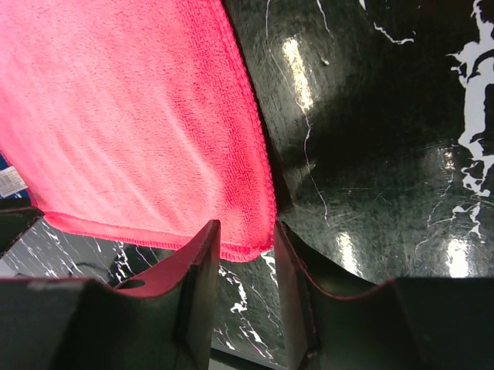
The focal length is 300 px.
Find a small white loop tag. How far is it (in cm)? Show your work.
Position in the image: (12, 184)
Opposite edges: (3, 170), (14, 192)
Apparent size = sqrt((14 - 3)**2 + (192 - 170)**2) = 25 px
Actual size ~ 2.4 cm
Depth = focal length * actual size / apparent size = 300 * 2.4 / 25 = 28.8 cm
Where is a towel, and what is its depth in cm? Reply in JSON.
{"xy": [133, 139], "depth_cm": 18.1}
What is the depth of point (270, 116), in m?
0.137
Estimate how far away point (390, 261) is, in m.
0.149
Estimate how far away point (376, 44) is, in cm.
10.1
